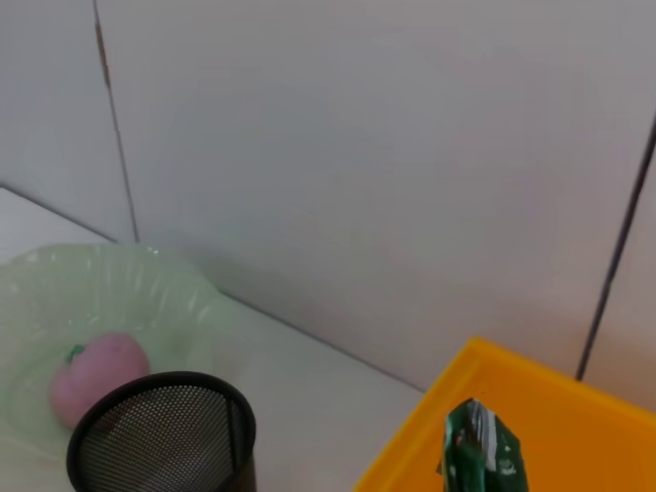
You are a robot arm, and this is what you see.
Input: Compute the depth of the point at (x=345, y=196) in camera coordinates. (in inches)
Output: Close to 16 in.
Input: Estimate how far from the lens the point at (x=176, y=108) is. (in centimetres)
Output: The point at (x=176, y=108) sits about 47 cm away.
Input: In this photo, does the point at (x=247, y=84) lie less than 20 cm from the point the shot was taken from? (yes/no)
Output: No.
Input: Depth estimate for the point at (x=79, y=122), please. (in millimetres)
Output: Roughly 558 mm from the viewpoint.
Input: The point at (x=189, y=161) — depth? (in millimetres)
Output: 486 mm, roughly.
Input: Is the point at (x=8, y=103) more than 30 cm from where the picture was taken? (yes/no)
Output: Yes.
